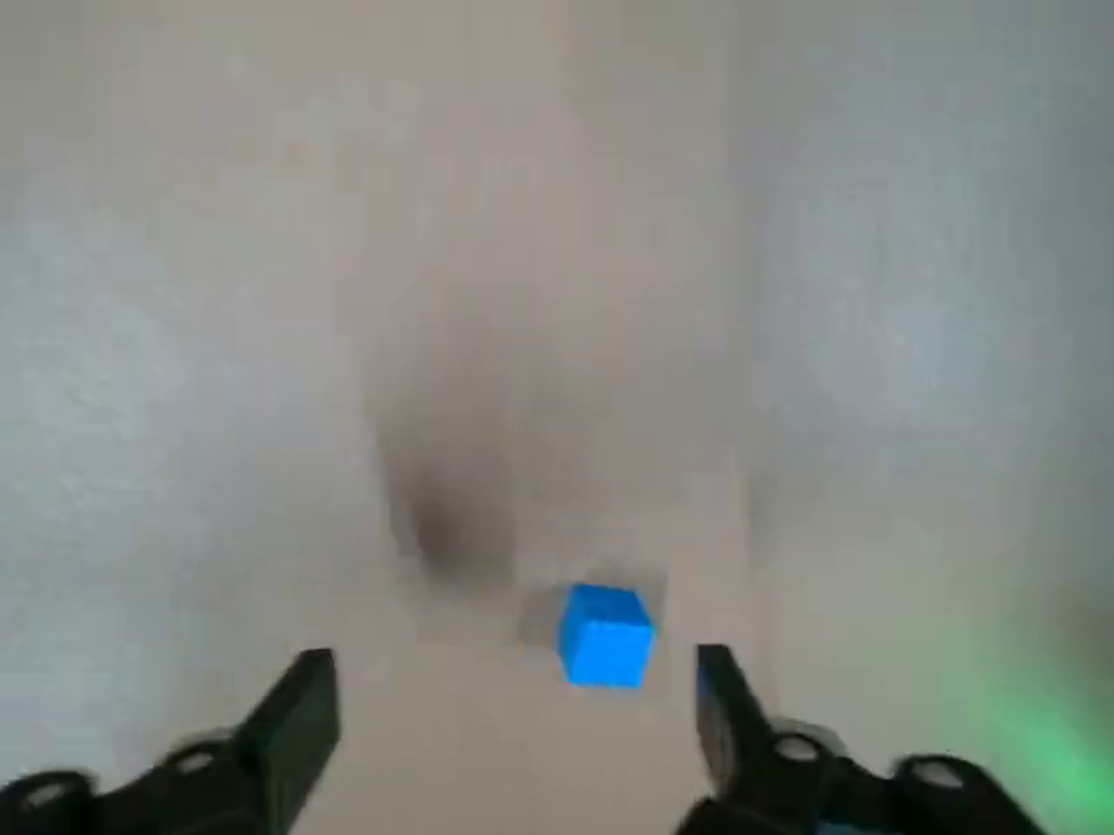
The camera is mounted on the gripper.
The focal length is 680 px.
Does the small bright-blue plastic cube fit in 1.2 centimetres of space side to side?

no

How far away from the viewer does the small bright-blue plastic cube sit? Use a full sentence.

In camera coordinates, the small bright-blue plastic cube has a depth of 19.0 centimetres.

